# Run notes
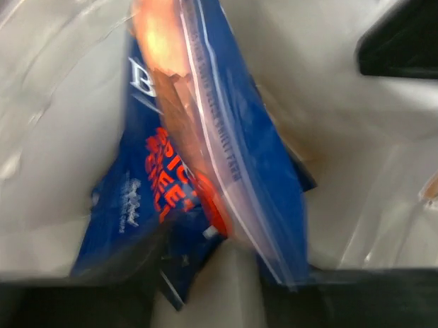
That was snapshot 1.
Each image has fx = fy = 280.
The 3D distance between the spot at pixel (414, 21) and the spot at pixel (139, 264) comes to 11.4 cm.
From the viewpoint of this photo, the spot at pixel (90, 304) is 5.7 cm away.
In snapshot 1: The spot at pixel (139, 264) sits 9.0 cm from the camera.
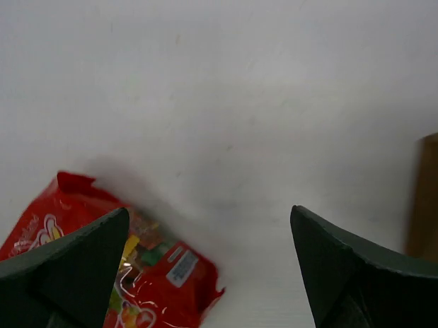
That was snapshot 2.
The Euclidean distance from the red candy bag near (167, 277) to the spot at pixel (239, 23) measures 22.6 cm.
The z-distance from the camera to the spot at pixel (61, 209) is 21.9 cm.
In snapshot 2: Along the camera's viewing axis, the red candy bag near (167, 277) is 21.1 cm out.
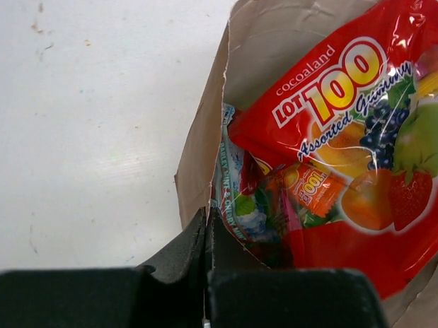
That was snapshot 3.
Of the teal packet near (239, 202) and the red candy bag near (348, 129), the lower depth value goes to the red candy bag.
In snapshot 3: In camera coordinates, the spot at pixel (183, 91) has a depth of 43.3 cm.
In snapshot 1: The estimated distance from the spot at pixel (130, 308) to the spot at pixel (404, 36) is 11.9 cm.
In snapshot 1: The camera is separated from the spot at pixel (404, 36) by 8.6 cm.
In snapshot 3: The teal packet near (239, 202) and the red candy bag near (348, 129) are 8.7 cm apart.
